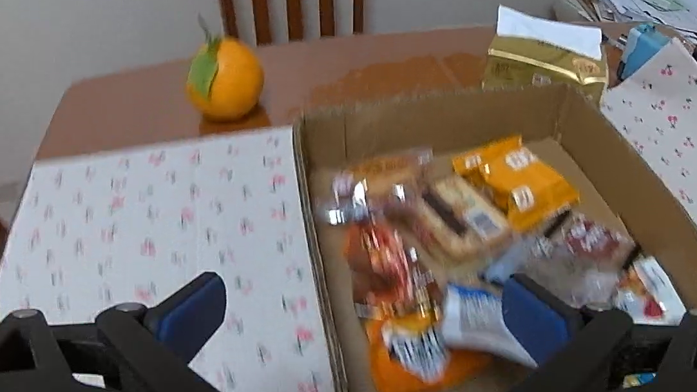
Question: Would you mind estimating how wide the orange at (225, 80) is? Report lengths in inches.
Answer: 3.0 inches.

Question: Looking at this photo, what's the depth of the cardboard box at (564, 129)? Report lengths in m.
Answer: 0.431 meters.

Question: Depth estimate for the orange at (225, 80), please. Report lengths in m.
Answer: 0.447 meters.

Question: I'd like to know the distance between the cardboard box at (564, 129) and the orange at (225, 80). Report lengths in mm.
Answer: 331 millimeters.

